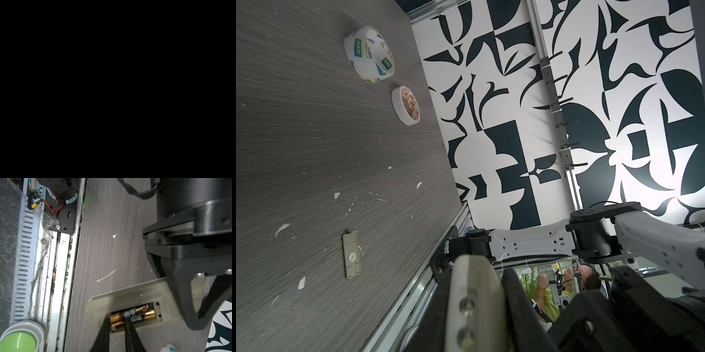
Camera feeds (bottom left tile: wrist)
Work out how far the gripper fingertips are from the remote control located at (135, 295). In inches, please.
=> About 1.2in.
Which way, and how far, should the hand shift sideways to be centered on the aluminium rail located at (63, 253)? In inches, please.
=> Left by 5.7in.
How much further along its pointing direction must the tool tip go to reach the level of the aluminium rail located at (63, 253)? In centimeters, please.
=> About 19.4cm.
